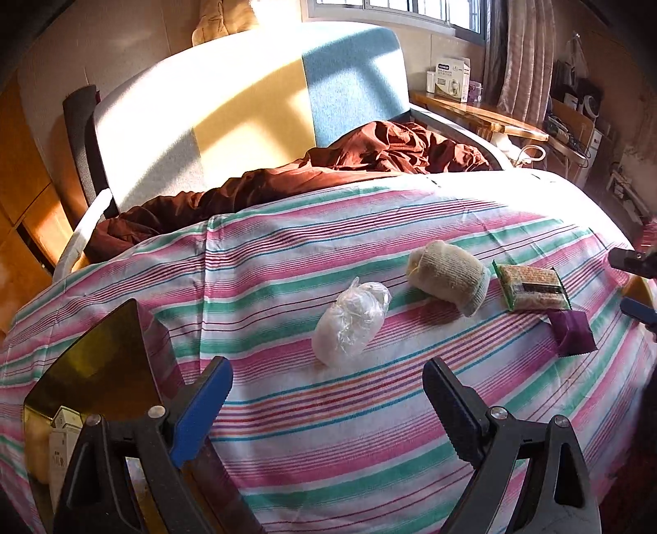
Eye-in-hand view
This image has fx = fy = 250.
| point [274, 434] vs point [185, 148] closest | point [274, 434] |
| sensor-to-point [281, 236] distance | 11.2 in |
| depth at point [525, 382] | 6.5 in |
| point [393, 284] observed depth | 9.5 in |
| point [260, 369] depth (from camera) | 7.7 in |
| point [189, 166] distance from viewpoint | 26.6 in |
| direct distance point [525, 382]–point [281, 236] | 11.8 in |
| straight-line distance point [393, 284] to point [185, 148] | 31.2 in |
